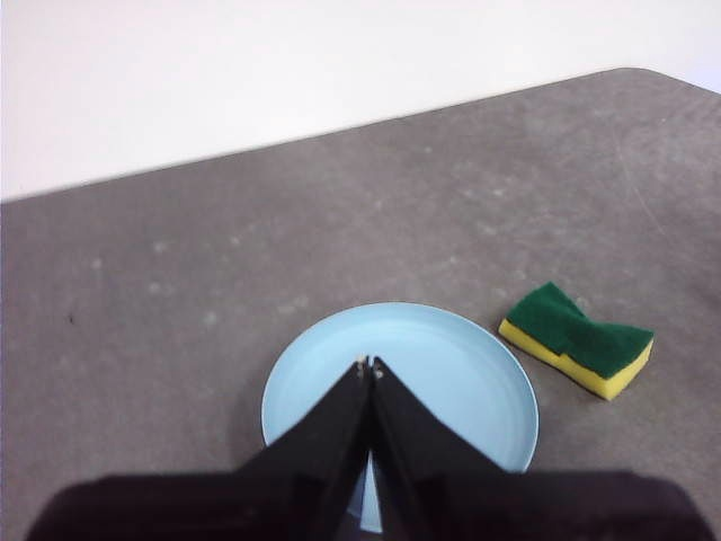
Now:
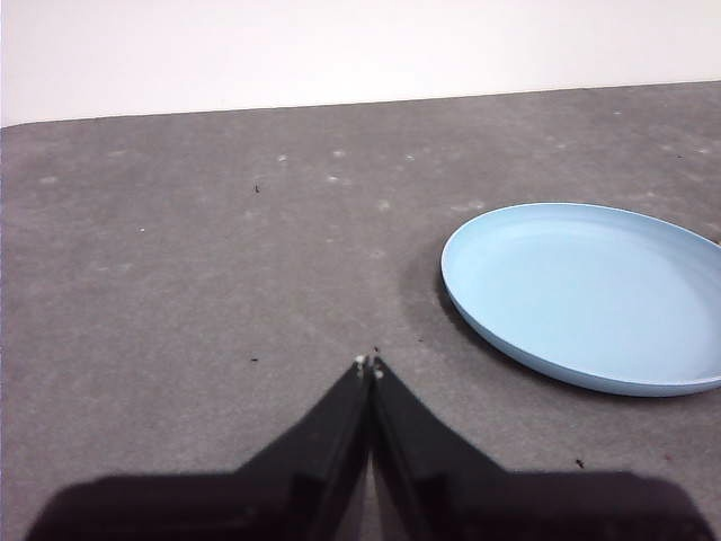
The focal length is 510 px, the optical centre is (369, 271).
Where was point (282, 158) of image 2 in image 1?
[96, 264]
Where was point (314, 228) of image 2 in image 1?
[138, 367]
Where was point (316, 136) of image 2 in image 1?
[133, 224]
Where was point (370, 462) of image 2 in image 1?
on the gripper
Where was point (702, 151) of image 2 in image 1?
[496, 193]
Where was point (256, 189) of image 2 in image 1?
[70, 320]
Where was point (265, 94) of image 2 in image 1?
[69, 171]
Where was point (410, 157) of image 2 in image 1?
[236, 241]
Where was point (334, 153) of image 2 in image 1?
[154, 248]
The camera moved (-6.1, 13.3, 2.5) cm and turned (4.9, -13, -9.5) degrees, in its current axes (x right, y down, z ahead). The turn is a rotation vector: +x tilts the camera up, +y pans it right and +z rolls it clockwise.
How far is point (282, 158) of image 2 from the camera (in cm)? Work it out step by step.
In image 1: (96, 264)
Lens distortion: small
With the camera's turn undone = (96, 264) rotated by (-4.9, 13, 9.5) degrees = (231, 274)
Parallax in y = 274 - 158 = 116 px
Pixels from centre = 274 - 271 = 3 px
Depth = (focal length × move down - pixels from centre × move ahead) / parallax = (510 × 13.3 - 3 × 2.5) / 116 = (6783 - 7.5) / 116 = 6775.5 / 116 = 58.4 cm
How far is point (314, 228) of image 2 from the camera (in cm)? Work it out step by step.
In image 1: (138, 367)
Lens distortion: small
With the camera's turn undone = (138, 367) rotated by (-4.9, 13, 9.5) degrees = (248, 376)
Parallax in y = 376 - 228 = 148 px
Pixels from centre = 376 - 271 = 105 px
Depth = (focal length × move down - pixels from centre × move ahead) / parallax = (510 × 13.3 - 105 × 2.5) / 148 = (6783 - 262.5) / 148 = 6520.5 / 148 = 44.1 cm
